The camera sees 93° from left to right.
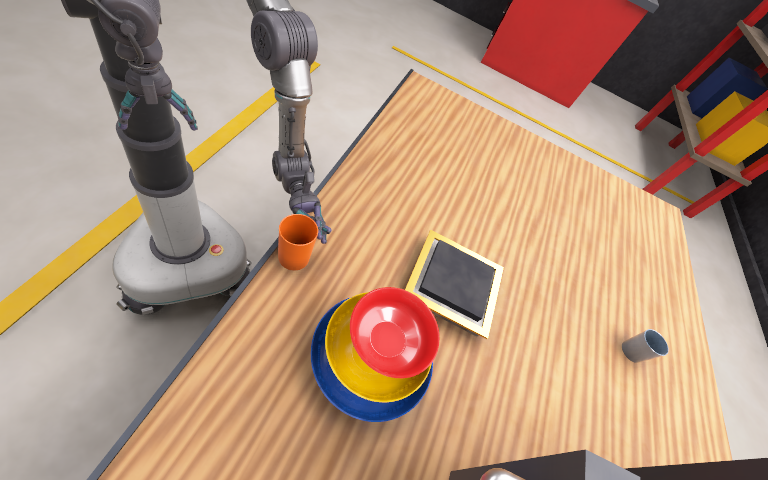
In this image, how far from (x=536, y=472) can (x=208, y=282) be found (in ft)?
3.818

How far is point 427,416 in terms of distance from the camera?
1.994ft

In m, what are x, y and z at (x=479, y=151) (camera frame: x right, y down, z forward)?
(0.279, -0.259, 1.069)

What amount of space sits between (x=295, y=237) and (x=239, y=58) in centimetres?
216.4

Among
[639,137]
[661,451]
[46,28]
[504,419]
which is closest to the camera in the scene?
[504,419]

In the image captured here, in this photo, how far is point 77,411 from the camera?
1147mm

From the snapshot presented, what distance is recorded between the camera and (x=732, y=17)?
306.5cm

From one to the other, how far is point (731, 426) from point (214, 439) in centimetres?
248.1

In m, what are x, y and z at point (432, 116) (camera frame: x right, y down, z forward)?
(0.146, -0.371, 1.100)

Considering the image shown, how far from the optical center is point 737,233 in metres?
2.839

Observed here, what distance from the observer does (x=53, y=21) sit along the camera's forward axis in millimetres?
2061

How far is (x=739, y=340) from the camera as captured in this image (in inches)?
87.37

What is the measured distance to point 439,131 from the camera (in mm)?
1067

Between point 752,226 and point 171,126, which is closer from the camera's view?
point 171,126

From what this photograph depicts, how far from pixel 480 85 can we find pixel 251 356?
3.071m

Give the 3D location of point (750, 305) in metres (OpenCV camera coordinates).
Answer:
(2.450, 0.438, 2.445)

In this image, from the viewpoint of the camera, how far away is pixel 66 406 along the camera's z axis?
114.6cm

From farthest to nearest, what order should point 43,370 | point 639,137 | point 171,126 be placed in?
point 639,137 → point 43,370 → point 171,126

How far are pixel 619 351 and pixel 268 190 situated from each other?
1.584 metres

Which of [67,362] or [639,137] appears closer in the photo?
[67,362]

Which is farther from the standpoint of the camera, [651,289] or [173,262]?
[173,262]

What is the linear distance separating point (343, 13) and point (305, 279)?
3122mm

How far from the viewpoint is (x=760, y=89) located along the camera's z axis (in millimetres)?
2654
